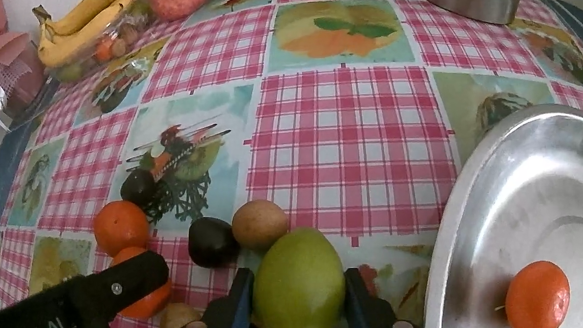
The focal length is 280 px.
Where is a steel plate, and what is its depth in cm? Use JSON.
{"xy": [535, 194], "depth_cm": 11.8}
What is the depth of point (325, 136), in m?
0.161
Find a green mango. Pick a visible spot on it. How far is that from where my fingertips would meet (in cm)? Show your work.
Where the fingertips would meet: at (298, 281), depth ≈ 12.9 cm
Green mango: at (300, 278), depth ≈ 10.3 cm
Forward = object depth − fingertip depth = 10.3 − 12.9 = -2.6 cm
Right of the fingertips ≈ 0.1 cm
Down from the fingertips ≈ -0.9 cm
Straight-line distance = √(forward² + right² + down²) = √((-2.6)² + 0.1² + (-0.9)²) = 2.8 cm
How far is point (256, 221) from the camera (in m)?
0.126
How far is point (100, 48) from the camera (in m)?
0.266
